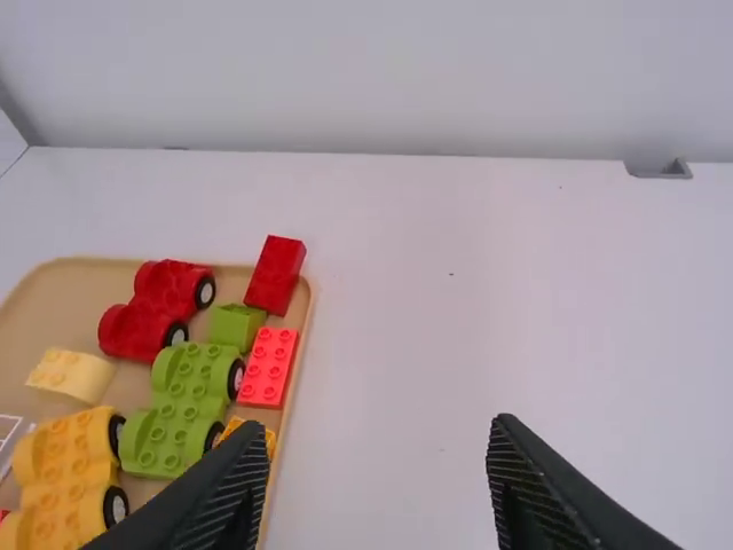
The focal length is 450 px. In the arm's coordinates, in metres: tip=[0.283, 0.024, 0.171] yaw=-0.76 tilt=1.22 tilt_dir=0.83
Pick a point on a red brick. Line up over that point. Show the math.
Red brick: pixel (276, 276)
Spot straight below the gripper: below the image
Gap right in the image: about -0.089 m
Gap up in the image: about 0.212 m
Image right, in the arm's axes = (cos(yaw), sin(yaw)) = (cos(-0.76), sin(-0.76)) = (0.725, -0.689)
Image up, in the arm's axes = (-sin(yaw), cos(yaw)) = (0.689, 0.725)
Move = gap right * image right + gap up * image up = -0.089 * (0.725, -0.689) + 0.212 * (0.689, 0.725) = (0.082, 0.215) m
Target = tip + move = (0.283, 0.024) + (0.082, 0.215) = (0.365, 0.239) m
Distance to move = sqrt(0.082^2 + 0.215^2) = 0.230 m
Already lined up (within 0.02 m)? 0.230 >= 0.02, so no
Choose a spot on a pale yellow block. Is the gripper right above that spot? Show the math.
Pale yellow block: pixel (72, 374)
Spot straight below the gripper: below the image
Gap right in the image: about -0.229 m
Gap up in the image: about 0.132 m
Image right, in the arm's axes = (cos(yaw), sin(yaw)) = (cos(-0.76), sin(-0.76)) = (0.725, -0.689)
Image up, in the arm's axes = (-sin(yaw), cos(yaw)) = (0.689, 0.725)
Move = gap right * image right + gap up * image up = -0.229 * (0.725, -0.689) + 0.132 * (0.689, 0.725) = (-0.075, 0.253) m
Target = tip + move = (0.283, 0.024) + (-0.075, 0.253) = (0.208, 0.277) m
Distance to move = sqrt((-0.075)^2 + 0.253^2) = 0.264 m
Lined up (within 0.02 m)? 0.264 >= 0.02, so no
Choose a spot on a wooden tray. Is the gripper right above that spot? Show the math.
Wooden tray: pixel (40, 311)
Spot straight below the gripper: below the image
Gap right in the image: about -0.300 m
Gap up in the image: about 0.204 m
Image right, in the arm's axes = (cos(yaw), sin(yaw)) = (cos(-0.76), sin(-0.76)) = (0.725, -0.689)
Image up, in the arm's axes = (-sin(yaw), cos(yaw)) = (0.689, 0.725)
Move = gap right * image right + gap up * image up = -0.300 * (0.725, -0.689) + 0.204 * (0.689, 0.725) = (-0.077, 0.355) m
Target = tip + move = (0.283, 0.024) + (-0.077, 0.355) = (0.206, 0.379) m
Distance to move = sqrt((-0.077)^2 + 0.355^2) = 0.363 m
Lined up (within 0.02 m)? 0.363 >= 0.02, so no
